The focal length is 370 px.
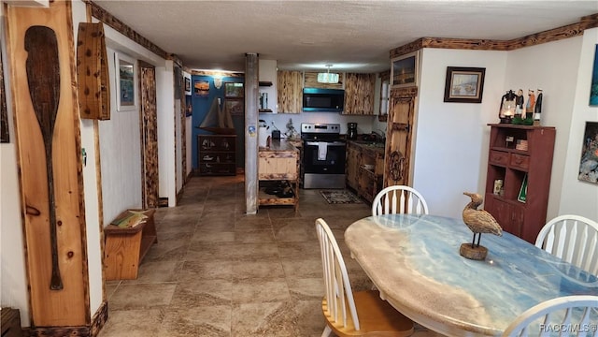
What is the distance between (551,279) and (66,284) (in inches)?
103

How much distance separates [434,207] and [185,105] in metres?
4.61

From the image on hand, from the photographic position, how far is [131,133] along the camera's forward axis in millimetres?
4176

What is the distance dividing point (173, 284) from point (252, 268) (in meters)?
0.70

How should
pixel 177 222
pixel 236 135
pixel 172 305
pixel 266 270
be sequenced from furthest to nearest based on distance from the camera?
1. pixel 236 135
2. pixel 177 222
3. pixel 266 270
4. pixel 172 305

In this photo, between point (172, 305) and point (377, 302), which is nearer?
point (377, 302)

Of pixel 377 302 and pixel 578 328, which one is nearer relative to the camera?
pixel 578 328

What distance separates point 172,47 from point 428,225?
11.8 ft

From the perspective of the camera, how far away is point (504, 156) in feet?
11.1

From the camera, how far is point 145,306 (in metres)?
2.75

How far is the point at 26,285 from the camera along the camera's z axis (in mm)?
2203

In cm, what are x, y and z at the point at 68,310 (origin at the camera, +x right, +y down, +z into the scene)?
(-140, 86, 228)

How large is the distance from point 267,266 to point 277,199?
201cm

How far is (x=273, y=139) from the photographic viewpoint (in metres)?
7.00

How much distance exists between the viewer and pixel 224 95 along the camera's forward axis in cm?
796

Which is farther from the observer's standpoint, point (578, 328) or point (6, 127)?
point (6, 127)

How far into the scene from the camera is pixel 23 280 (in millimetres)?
2197

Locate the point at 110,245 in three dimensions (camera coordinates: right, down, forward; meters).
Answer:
(-1.60, 0.65, 3.17)

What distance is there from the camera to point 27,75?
2.04 meters

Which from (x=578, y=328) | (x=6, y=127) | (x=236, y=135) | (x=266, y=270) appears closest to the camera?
(x=578, y=328)

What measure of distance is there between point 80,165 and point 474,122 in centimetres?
357

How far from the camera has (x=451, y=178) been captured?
3.98m

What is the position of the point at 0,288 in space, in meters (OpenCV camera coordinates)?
(-1.74, 0.70, 2.17)
